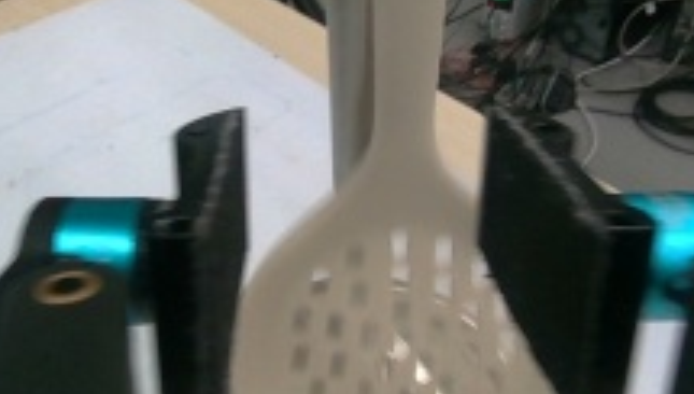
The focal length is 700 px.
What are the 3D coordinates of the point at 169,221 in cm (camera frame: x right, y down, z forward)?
(-2.1, 0.3, 8.1)

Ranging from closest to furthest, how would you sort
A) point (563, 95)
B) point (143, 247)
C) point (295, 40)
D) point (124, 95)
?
point (143, 247) → point (124, 95) → point (295, 40) → point (563, 95)

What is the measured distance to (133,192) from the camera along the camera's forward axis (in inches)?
16.53

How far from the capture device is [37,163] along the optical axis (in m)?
0.440

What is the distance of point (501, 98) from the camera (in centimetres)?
154.9

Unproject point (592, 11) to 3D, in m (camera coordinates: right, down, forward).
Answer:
(0.548, -0.419, 1.590)

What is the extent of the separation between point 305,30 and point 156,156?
19.9cm

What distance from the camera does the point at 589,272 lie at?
8.1 centimetres

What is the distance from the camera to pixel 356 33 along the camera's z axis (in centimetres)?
17.3

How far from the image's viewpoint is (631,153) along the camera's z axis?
1.444m

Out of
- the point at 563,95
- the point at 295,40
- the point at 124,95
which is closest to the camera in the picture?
the point at 124,95

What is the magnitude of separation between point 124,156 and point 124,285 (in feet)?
1.301

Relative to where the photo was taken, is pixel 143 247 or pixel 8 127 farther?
pixel 8 127

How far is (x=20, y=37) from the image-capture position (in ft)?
1.840

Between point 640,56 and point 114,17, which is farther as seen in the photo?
point 640,56

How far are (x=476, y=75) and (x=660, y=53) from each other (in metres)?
0.422

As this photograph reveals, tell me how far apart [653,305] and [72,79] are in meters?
0.504

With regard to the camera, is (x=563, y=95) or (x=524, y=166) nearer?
(x=524, y=166)

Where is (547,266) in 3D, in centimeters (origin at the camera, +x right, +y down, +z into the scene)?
(2.5, 0.8, 9.1)

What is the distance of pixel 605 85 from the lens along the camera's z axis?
1.601 m

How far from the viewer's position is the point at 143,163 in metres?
0.439

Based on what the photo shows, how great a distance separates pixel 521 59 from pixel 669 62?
32.6cm

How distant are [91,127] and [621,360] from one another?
1.446 ft
